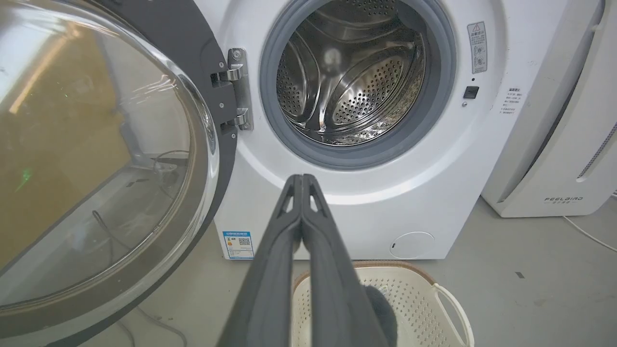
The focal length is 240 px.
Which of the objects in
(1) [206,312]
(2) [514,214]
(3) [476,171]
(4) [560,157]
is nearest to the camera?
(3) [476,171]

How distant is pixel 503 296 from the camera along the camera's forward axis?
0.581 meters

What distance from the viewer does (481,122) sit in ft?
1.399

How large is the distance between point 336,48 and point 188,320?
0.828 m

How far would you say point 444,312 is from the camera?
416 mm

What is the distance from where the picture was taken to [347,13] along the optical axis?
2.052 feet

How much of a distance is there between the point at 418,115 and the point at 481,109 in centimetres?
11.0

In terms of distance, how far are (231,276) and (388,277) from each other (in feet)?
1.329

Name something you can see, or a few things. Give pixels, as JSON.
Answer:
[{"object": "door", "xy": [105, 158]}]

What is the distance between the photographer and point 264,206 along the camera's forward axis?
529 millimetres

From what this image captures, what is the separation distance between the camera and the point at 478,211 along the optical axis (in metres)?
0.847

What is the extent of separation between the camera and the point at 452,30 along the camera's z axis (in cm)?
35.7

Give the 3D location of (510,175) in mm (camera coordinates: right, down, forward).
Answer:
(677, 22, 753)

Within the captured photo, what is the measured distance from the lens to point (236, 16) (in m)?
0.351

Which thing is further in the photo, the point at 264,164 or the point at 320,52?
the point at 320,52

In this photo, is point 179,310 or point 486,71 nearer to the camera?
point 486,71

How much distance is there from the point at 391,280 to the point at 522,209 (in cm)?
62.6

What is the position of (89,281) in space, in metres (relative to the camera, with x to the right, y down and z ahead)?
(-0.258, 0.135, 0.268)
